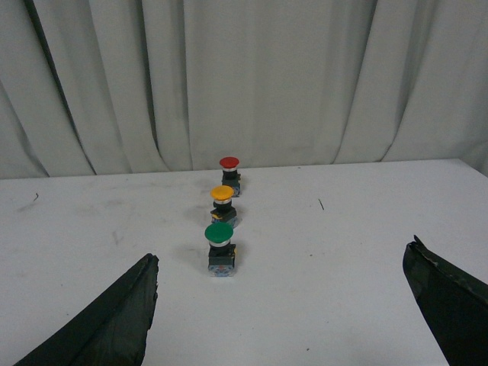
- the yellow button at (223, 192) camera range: 0.489 meters
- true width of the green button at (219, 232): 0.036 meters
